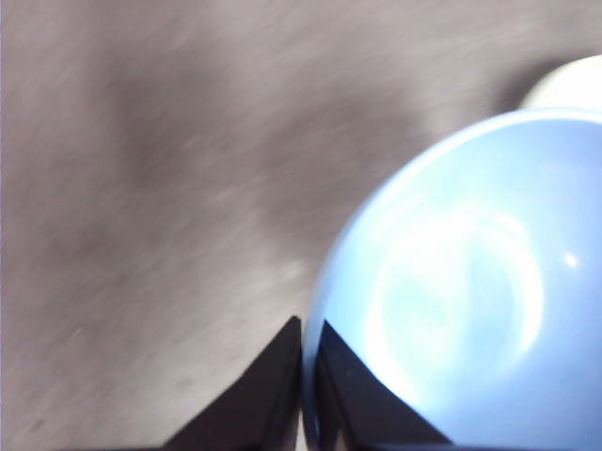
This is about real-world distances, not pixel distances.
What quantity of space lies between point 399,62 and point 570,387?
219 mm

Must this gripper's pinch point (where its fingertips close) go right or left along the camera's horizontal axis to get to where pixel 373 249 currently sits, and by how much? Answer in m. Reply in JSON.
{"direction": "right", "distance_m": 0.021}

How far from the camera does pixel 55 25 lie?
24.1 cm

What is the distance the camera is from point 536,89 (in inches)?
11.76

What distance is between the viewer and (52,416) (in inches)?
8.57

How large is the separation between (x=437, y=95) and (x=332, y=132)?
8.2cm

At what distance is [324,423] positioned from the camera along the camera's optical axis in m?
0.096

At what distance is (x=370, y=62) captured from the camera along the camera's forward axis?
284 millimetres

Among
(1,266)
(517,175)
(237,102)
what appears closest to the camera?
(517,175)

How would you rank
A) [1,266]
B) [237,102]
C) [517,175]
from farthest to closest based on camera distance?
[237,102], [1,266], [517,175]

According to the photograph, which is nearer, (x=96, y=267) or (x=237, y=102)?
(x=96, y=267)

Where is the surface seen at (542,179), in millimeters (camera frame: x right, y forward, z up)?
(76, 139, 15)

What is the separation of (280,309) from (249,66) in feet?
0.492

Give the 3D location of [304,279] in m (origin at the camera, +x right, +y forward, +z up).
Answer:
(-0.002, 0.256, -0.032)

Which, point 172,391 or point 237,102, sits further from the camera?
point 237,102

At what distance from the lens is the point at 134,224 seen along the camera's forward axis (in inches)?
9.37

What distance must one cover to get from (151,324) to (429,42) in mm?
255

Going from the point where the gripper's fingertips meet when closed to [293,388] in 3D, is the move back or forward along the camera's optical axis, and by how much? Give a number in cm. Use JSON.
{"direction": "back", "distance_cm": 2.6}

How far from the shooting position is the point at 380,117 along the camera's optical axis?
28.1cm

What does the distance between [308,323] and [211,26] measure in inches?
8.76

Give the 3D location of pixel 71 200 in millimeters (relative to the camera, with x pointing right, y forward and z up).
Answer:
(-128, 232, 14)

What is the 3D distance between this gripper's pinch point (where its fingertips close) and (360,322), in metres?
0.026

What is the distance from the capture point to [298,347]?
10.3 cm

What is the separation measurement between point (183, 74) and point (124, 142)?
0.054 meters

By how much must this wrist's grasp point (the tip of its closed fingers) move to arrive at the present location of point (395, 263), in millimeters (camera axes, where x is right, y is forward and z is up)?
(30, 26, 16)

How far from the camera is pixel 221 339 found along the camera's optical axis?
24.1 cm

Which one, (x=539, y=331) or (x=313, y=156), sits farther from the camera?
(x=313, y=156)
